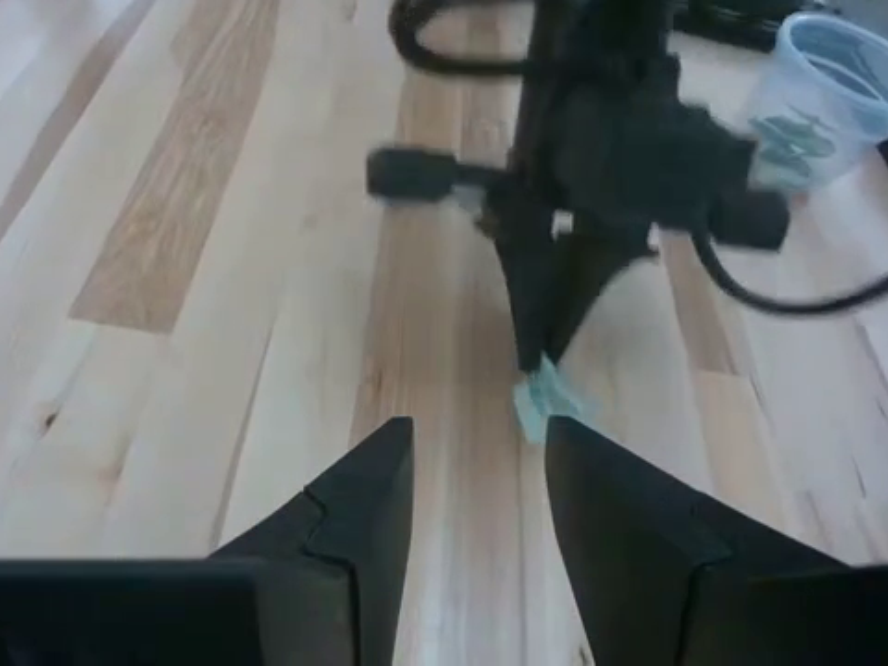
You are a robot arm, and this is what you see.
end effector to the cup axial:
0.308 m.
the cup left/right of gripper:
Right.
